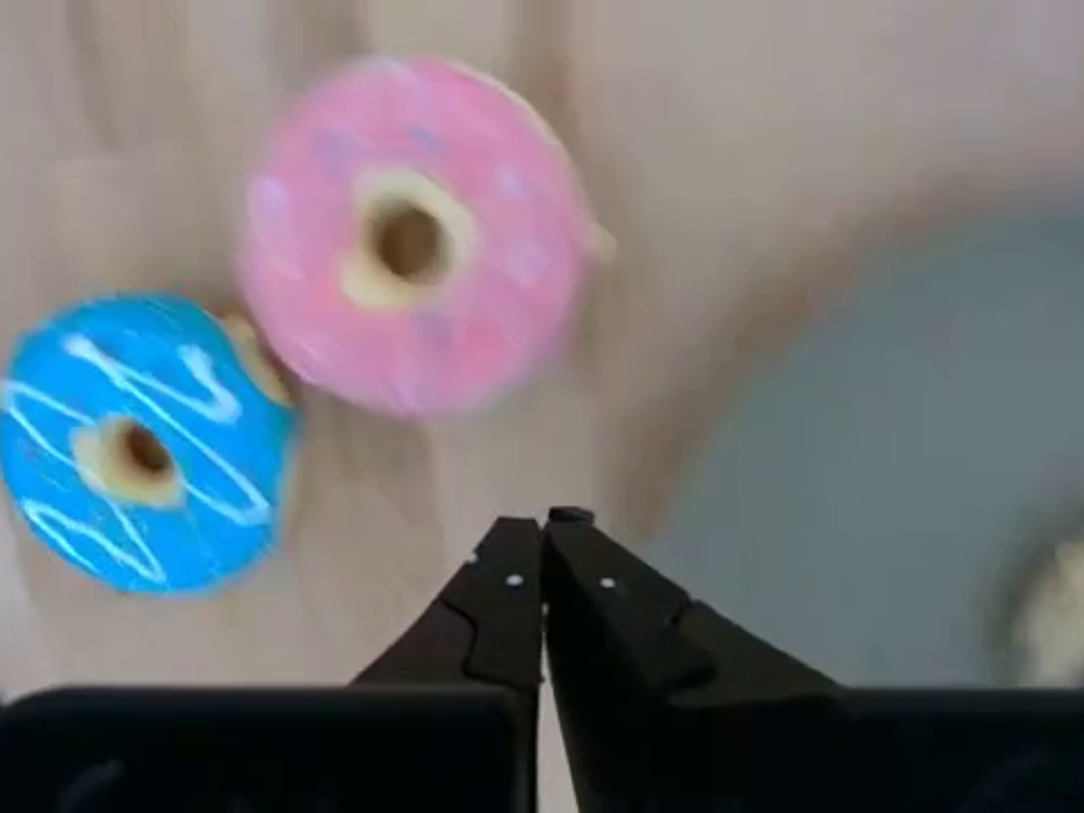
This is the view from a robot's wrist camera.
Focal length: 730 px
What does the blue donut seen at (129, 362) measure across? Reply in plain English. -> The width across the blue donut seen at (129, 362) works out to 8.3 centimeters.
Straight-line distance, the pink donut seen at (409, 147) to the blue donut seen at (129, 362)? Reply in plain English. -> A straight line from the pink donut seen at (409, 147) to the blue donut seen at (129, 362) would be 9.0 centimeters long.
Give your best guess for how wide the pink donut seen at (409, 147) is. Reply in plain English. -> A gripper closing on the pink donut seen at (409, 147) needs an opening of about 8.0 centimeters.
